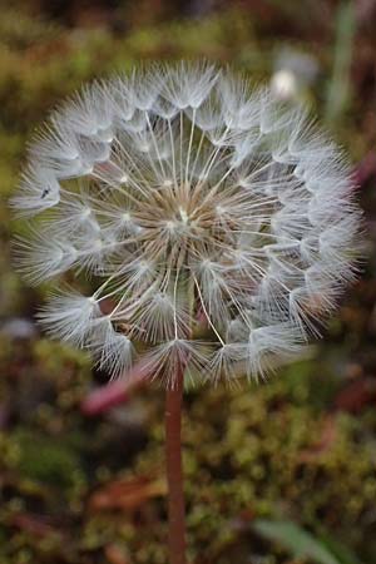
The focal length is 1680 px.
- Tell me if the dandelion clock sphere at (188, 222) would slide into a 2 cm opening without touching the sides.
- No.
